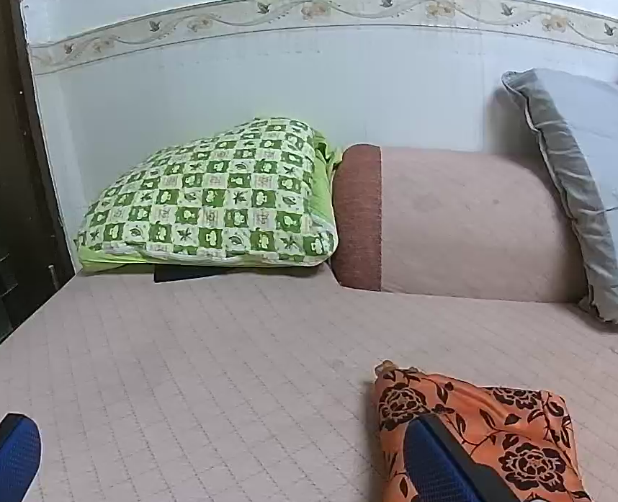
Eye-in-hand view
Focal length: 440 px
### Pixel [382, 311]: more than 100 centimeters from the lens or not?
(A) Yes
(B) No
B

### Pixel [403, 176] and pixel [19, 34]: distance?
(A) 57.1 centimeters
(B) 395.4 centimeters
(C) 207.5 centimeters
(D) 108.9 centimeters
D

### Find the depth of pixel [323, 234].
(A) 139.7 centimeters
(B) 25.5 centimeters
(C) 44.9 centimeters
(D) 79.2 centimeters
D

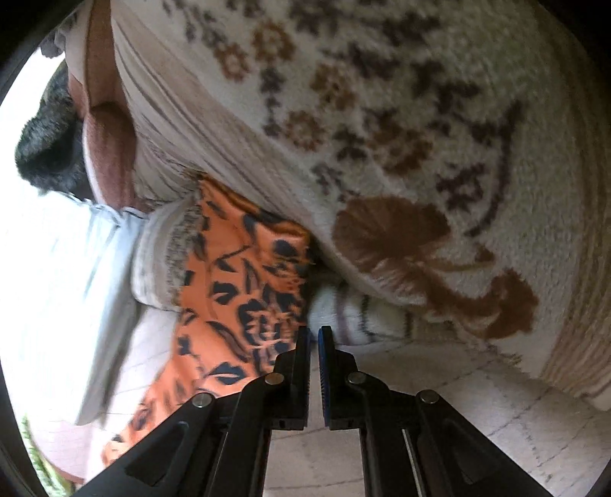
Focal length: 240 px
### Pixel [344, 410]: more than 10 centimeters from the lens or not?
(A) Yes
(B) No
B

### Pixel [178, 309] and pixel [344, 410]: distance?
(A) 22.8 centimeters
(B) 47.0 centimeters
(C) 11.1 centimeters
A

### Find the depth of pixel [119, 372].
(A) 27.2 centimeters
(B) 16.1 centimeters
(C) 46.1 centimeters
A

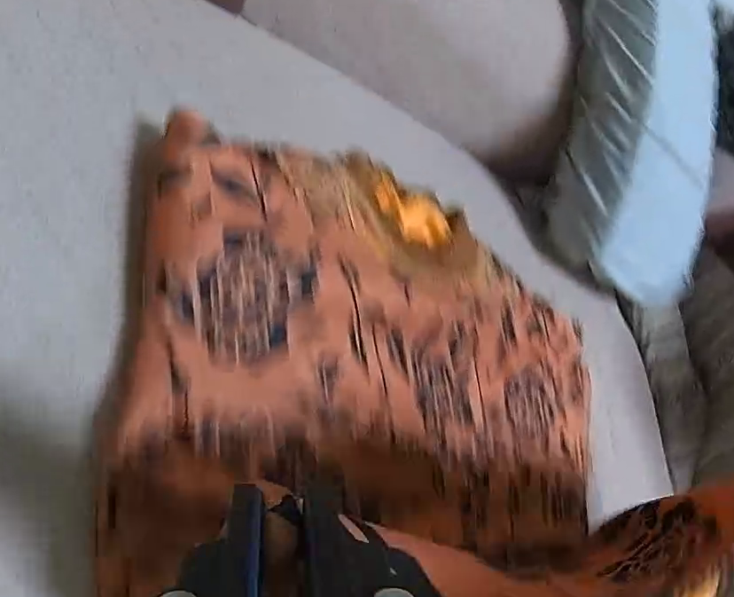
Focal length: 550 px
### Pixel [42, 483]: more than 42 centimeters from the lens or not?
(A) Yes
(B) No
B

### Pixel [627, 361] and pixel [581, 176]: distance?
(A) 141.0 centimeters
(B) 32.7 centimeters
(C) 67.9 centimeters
B

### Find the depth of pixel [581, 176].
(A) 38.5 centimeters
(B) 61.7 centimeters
B

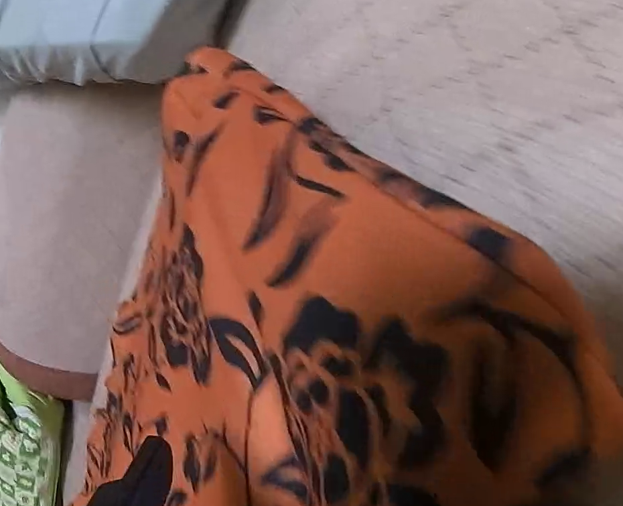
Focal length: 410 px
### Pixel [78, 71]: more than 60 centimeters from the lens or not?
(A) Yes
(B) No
B

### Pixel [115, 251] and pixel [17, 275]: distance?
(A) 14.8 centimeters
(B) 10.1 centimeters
A

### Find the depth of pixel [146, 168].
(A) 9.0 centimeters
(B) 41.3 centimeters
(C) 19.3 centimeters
B

